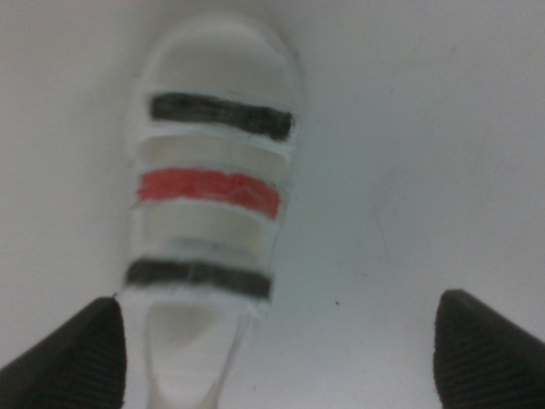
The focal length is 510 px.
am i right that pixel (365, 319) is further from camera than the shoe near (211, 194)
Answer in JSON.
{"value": true}
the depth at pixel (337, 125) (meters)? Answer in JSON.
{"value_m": 0.183}
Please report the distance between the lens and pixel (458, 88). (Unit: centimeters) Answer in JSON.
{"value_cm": 18.1}
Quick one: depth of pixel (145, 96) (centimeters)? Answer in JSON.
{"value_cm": 16.0}
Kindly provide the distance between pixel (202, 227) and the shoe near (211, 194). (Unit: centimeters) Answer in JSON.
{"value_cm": 1.0}
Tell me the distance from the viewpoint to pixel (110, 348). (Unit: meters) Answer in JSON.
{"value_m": 0.110}
